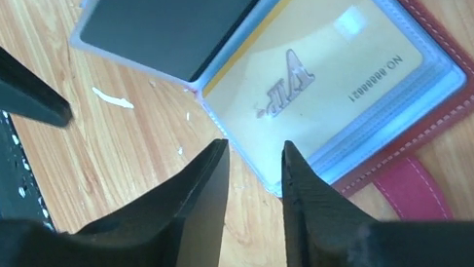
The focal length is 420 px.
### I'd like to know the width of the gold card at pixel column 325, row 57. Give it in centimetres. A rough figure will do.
I'd estimate 5 centimetres.

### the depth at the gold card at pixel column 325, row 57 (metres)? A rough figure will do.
Around 0.16 metres.

